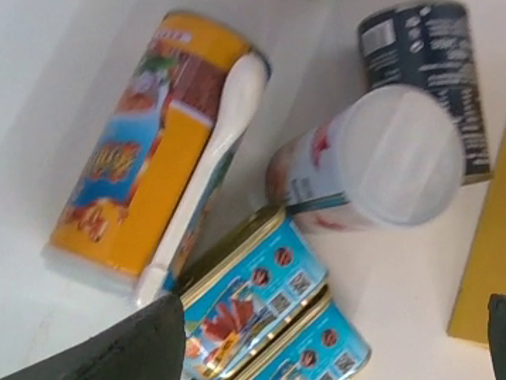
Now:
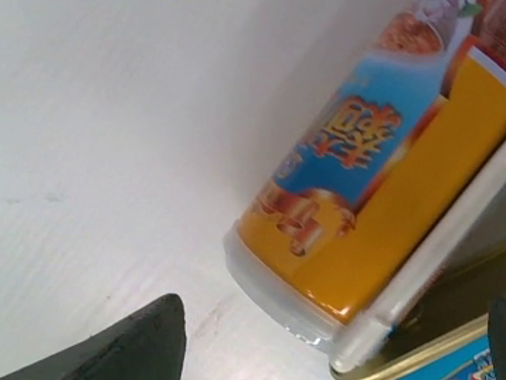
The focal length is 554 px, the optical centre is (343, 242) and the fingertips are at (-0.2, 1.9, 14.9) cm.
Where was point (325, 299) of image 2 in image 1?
[121, 264]
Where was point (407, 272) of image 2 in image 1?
[168, 235]
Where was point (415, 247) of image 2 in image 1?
[169, 219]
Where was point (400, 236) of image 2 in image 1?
[158, 214]
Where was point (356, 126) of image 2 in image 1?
[113, 158]
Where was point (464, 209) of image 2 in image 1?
[192, 191]
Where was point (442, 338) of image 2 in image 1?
[206, 277]
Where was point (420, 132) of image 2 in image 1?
[153, 152]
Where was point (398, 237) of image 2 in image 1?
[157, 215]
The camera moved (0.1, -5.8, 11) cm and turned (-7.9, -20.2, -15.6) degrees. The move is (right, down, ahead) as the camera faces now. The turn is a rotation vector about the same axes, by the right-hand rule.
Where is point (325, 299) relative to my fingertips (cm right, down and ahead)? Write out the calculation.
Match in image 1: (121, 264)
Lens distortion: small
With the camera's turn undone = (121, 264) rotated by (7.9, 20.2, 15.6) degrees = (336, 157)
Disparity in y = 157 - 299 = -142 px
Pixels from centre = 157 - 242 = -85 px
Depth = (focal length * move down - pixels from centre * move ahead) / disparity = (554 * (-5.8) - (-85) * 11) / (-142) = (-3213.2 - (-935)) / (-142) = -2278.2 / (-142) = 16.0 cm
Right of the camera = (x - centre x) * depth / focal length = (325 - 343) * 16.0 / 554 = -0.5 cm
Down from the camera = (y - centre y) * depth / focal length = (299 - 242) * 16.0 / 554 = 1.6 cm
Offset = (right, down, depth) - fingertips = (-0.5, 1.6, 16.0) - (-0.2, 1.9, 14.9) = (-0.3, -0.3, 1.1) cm
If I closed now, would that point be between the fingertips? maybe
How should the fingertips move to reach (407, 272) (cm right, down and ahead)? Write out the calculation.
Match in image 1: (168, 235)
Lens distortion: small
With the camera's turn undone = (168, 235) rotated by (7.9, 20.2, 15.6) degrees = (384, 141)
Disparity in y = 141 - 272 = -131 px
Pixels from centre = 141 - 242 = -101 px
Depth = (focal length * move down - pixels from centre * move ahead) / disparity = (554 * (-5.8) - (-101) * 11) / (-131) = (-3213.2 - (-1111)) / (-131) = -2102.2 / (-131) = 16.0 cm
Right of the camera = (x - centre x) * depth / focal length = (407 - 343) * 16.0 / 554 = 1.8 cm
Down from the camera = (y - centre y) * depth / focal length = (272 - 242) * 16.0 / 554 = 0.9 cm
Offset = (right, down, depth) - fingertips = (1.8, 0.9, 16.0) - (-0.2, 1.9, 14.9) = (2.0, -1.0, 1.1) cm
If I closed now, would that point be between the fingertips? maybe
